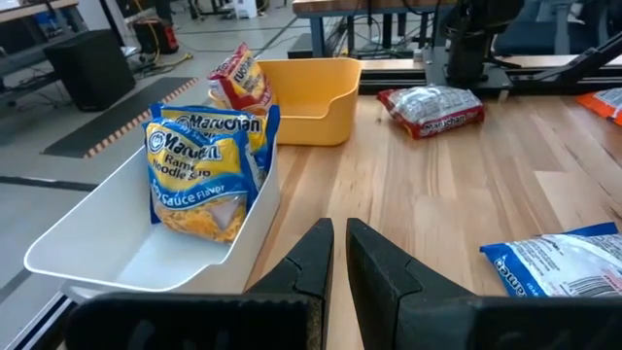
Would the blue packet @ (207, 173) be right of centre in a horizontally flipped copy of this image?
yes

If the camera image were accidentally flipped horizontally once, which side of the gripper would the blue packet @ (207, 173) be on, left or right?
right

